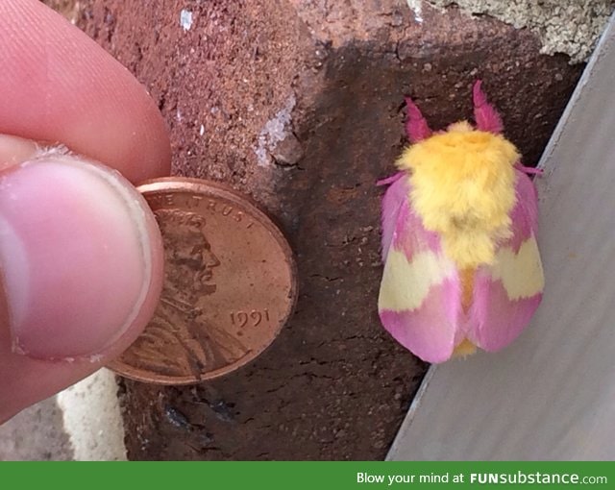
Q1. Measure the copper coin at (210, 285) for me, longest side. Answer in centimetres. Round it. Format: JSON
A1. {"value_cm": 2}

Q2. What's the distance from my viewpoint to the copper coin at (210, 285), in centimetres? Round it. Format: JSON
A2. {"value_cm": 12}

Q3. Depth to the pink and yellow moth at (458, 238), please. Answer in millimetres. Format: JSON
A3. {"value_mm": 114}

